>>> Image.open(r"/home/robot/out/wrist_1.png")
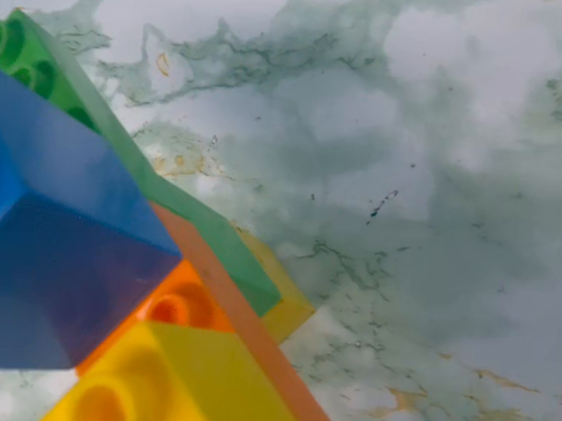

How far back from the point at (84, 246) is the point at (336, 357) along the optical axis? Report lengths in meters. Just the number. 0.106
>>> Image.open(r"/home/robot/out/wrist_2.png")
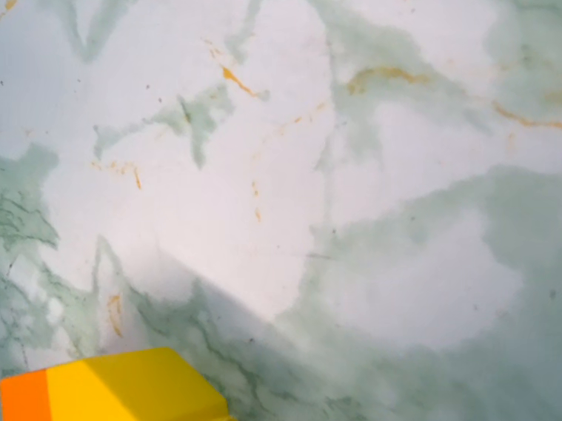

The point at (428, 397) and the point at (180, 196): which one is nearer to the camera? point at (428, 397)
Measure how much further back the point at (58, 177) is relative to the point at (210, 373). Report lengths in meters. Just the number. 0.033
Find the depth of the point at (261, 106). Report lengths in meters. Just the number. 0.125
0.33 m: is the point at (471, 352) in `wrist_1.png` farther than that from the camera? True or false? False
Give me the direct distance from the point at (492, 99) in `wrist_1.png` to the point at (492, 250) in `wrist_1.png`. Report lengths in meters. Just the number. 0.048
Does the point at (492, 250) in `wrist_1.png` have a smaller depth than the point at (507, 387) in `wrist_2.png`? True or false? False
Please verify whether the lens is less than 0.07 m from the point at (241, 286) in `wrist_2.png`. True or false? False
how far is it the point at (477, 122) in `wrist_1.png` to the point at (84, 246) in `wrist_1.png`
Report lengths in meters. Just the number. 0.150
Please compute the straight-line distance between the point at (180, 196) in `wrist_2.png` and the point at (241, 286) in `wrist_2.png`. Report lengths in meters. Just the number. 0.029
